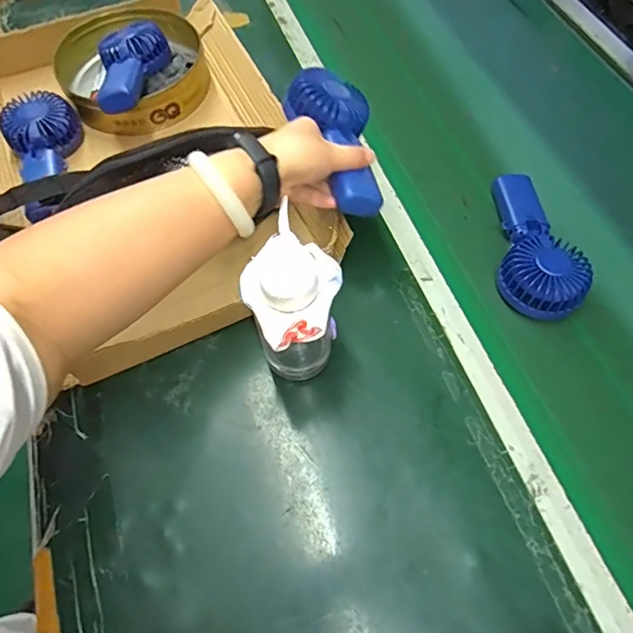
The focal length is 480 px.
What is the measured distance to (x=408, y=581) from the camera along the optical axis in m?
0.383

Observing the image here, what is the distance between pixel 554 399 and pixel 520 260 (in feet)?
0.477

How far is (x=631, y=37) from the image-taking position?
2.405 ft

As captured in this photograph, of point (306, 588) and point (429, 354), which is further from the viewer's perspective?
point (429, 354)

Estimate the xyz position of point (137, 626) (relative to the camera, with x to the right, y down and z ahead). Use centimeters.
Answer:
(-13.9, 24.1, 37.3)

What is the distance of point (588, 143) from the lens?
2.347ft

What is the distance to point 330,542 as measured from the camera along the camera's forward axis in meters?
0.396

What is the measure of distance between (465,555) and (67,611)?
32.0 centimetres

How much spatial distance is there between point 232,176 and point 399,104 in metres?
0.545

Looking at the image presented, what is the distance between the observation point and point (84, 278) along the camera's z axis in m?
0.312

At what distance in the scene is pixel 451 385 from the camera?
17.88 inches

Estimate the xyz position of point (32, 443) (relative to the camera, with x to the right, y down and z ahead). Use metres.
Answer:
(-0.262, 0.117, 0.442)

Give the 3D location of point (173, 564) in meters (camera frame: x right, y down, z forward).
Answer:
(-0.118, 0.204, 0.393)

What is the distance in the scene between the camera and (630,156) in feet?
2.256

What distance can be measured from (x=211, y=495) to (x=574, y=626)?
304 millimetres

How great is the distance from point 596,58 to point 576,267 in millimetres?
403

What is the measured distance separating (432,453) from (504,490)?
66 mm

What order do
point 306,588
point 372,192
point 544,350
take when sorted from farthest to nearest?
point 544,350 > point 372,192 > point 306,588

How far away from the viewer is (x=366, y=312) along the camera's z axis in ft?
1.607

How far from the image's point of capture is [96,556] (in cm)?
39.4

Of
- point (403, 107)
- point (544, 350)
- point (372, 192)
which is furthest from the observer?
point (403, 107)

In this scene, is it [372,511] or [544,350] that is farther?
[544,350]

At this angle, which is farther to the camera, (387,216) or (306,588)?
(387,216)
